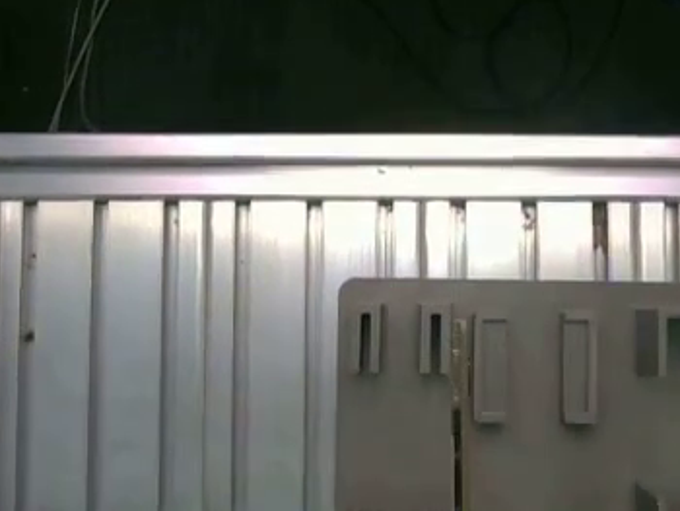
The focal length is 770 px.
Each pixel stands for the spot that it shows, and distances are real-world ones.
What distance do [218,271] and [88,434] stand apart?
0.114m

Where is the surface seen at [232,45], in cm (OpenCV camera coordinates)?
(-17.7, -34.8, 130.6)

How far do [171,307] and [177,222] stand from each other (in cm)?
4.8

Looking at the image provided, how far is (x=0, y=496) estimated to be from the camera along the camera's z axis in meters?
0.437

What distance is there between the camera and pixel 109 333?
1.438 feet

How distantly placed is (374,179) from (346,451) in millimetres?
149

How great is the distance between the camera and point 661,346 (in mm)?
363

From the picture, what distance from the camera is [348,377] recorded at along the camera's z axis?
416 millimetres

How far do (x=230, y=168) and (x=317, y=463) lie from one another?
17.2 cm

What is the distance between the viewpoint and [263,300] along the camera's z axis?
43.2 centimetres

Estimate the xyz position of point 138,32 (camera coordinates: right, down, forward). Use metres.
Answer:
(-0.333, -0.373, 1.325)

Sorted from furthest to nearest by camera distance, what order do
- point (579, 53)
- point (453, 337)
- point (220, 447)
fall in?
1. point (579, 53)
2. point (220, 447)
3. point (453, 337)

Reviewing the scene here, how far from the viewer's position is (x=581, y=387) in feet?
1.293

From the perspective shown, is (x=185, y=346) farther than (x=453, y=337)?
Yes

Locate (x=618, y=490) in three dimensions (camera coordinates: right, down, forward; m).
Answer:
(0.149, 0.126, 0.396)

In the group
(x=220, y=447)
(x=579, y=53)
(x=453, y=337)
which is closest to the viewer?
(x=453, y=337)

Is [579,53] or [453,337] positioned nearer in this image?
[453,337]

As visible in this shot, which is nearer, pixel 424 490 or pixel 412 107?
pixel 424 490

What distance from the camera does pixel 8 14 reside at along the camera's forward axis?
1.353 m

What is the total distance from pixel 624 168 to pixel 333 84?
2.990 ft

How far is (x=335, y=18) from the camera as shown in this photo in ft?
4.241

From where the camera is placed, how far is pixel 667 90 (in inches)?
48.45

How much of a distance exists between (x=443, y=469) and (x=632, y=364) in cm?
11.6
